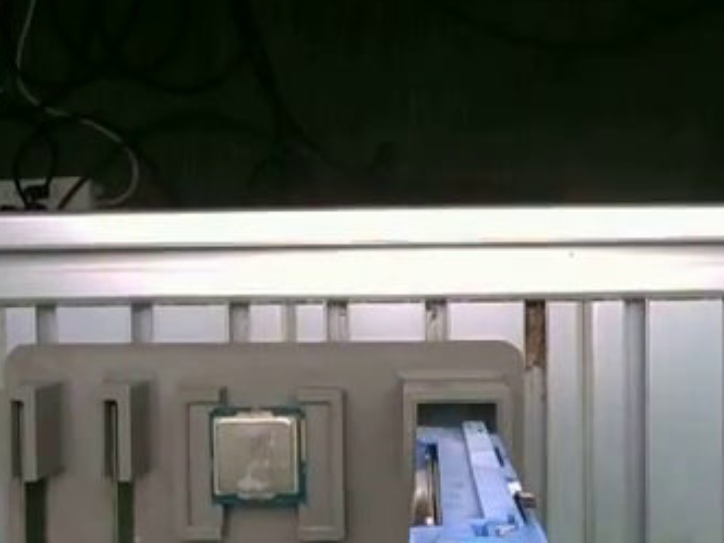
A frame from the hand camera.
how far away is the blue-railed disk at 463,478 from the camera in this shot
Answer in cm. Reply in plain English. The distance between the lens and the blue-railed disk at 463,478 is 19.7 centimeters.
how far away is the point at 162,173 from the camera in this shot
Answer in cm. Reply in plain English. The distance between the lens and the point at 162,173 is 120.5 centimeters.
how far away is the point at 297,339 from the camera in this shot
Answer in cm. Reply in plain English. The distance between the lens and the point at 297,339 is 34.8 centimeters.
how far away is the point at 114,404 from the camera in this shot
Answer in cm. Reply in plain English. The distance between the lens and the point at 114,404 is 33.1 centimeters.
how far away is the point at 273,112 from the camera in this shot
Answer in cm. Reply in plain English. The distance between the lens and the point at 273,112 is 119.0 centimeters.
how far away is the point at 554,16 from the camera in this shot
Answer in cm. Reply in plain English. The distance between the lens and the point at 554,16 is 116.0 centimeters.
